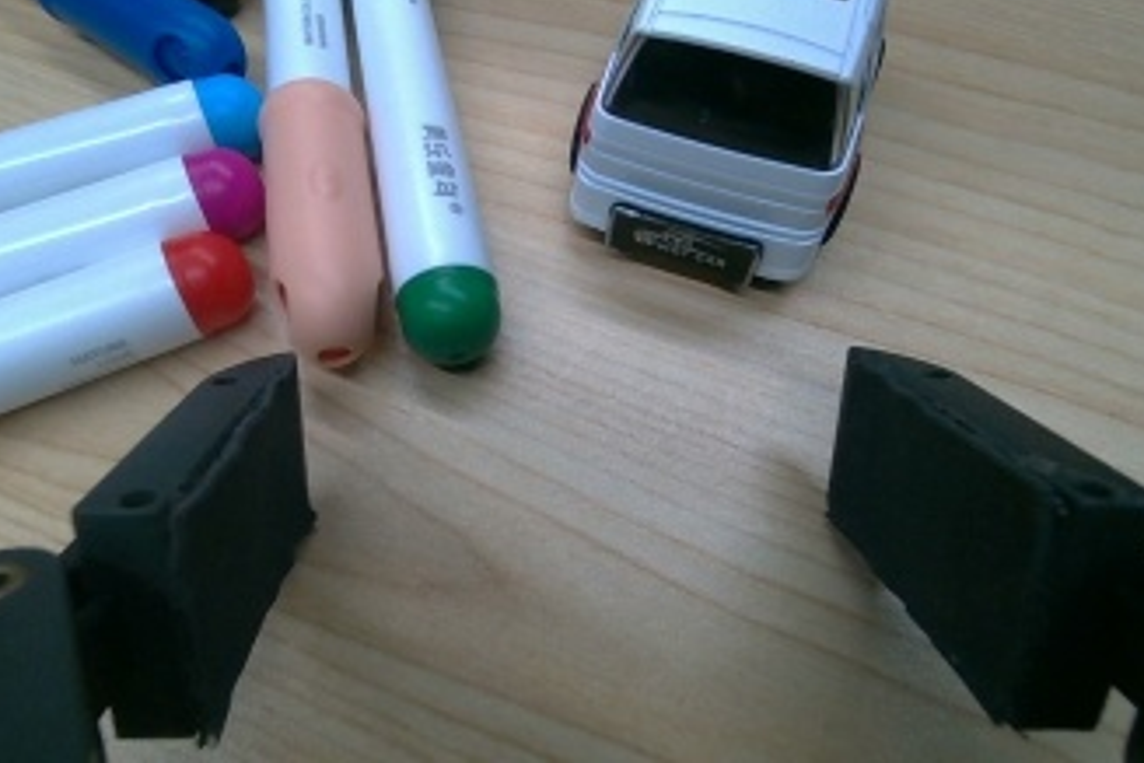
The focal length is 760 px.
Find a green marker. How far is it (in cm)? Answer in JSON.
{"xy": [446, 281], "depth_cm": 10.4}
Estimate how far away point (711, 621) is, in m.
0.10
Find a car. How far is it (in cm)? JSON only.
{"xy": [718, 141], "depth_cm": 10.6}
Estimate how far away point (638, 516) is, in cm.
10.6
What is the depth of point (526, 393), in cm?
11.5
